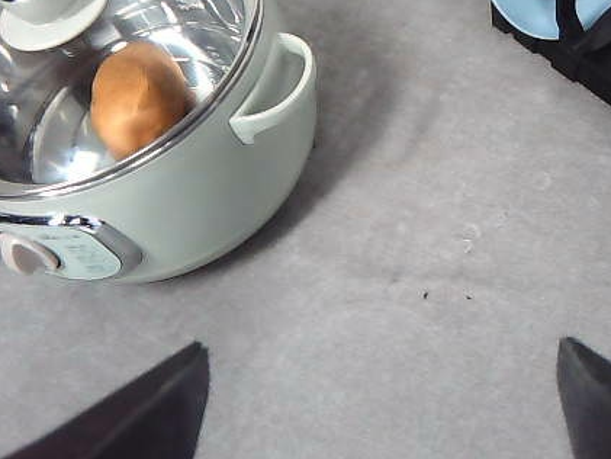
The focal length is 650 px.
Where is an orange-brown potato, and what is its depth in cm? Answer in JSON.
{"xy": [140, 83], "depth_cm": 45.0}
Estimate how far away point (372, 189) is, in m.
0.49
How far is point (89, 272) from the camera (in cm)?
42.3
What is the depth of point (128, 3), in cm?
50.7
